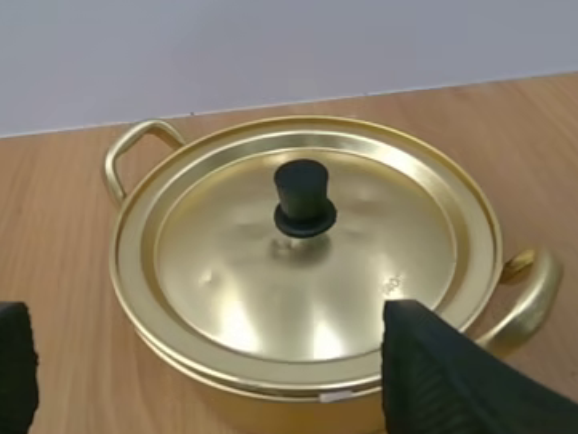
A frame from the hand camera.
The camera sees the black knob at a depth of 0.258m.
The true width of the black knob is 0.021m.
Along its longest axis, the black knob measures 0.033m.
